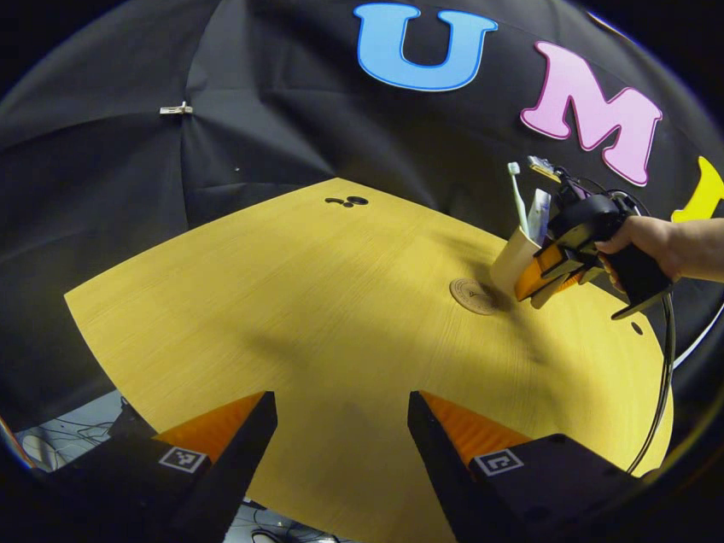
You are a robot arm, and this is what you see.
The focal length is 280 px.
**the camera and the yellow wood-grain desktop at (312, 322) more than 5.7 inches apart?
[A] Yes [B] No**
A

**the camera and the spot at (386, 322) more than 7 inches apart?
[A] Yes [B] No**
A

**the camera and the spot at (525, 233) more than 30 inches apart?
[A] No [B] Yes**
A

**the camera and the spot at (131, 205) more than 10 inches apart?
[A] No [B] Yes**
B

